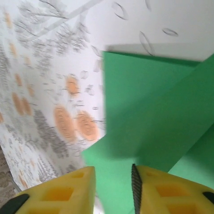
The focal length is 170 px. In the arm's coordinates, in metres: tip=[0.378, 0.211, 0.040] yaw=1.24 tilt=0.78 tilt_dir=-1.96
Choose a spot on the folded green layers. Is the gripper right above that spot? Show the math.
Folded green layers: pixel (169, 121)
Where the gripper would land: (128, 162)
Offset right in the picture ≈ 0.017 m
Offset up in the picture ≈ 0.030 m
Picture right, in the arm's axes = (cos(yaw), sin(yaw)) = (cos(1.24), sin(1.24)) = (0.325, 0.946)
Picture up, in the arm's axes = (-sin(yaw), cos(yaw)) = (-0.946, 0.325)
Move = offset right × picture right + offset up × picture up = 0.017 × (0.325, 0.946) + 0.030 × (-0.946, 0.325) = (-0.023, 0.026) m
Goal = tip + move = (0.378, 0.211) + (-0.023, 0.026) = (0.355, 0.237) m
Length of the move = √((-0.023)² + 0.026²) = 0.035 m
Lined up (within 0.02 m)? 0.035 ≥ 0.02, so no
